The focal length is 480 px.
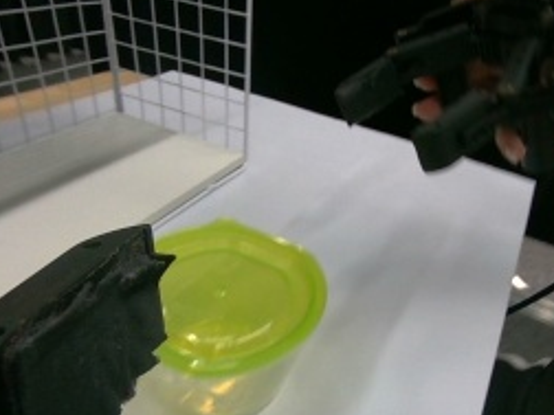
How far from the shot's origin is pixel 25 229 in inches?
13.79

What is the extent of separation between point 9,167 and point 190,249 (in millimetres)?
227

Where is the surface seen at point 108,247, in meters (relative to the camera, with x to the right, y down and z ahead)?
(-0.028, 0.007, 0.086)

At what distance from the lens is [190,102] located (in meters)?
0.606

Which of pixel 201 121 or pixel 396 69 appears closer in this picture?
pixel 396 69

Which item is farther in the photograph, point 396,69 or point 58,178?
point 58,178

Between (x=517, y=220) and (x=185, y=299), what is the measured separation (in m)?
0.337

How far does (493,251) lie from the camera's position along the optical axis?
1.271 ft

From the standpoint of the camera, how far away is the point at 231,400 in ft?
0.789

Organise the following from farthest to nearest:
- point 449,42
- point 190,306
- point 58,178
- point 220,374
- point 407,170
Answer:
point 407,170 > point 58,178 > point 449,42 > point 190,306 > point 220,374

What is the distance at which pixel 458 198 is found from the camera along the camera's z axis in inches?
18.12

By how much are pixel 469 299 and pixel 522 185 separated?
0.223m

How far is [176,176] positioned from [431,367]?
26.3 cm

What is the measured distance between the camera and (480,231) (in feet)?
1.352

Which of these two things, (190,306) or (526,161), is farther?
(526,161)

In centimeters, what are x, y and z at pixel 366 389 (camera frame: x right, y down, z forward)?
(5.1, 10.5, 26.5)

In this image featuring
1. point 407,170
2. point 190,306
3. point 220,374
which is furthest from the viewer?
point 407,170

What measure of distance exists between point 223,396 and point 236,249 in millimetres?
78

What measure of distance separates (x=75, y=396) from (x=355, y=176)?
429mm

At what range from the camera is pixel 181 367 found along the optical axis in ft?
0.647

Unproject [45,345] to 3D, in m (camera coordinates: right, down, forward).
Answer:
(-0.029, 0.018, 0.065)

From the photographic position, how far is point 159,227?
384 mm

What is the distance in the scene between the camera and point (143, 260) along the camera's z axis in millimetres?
91
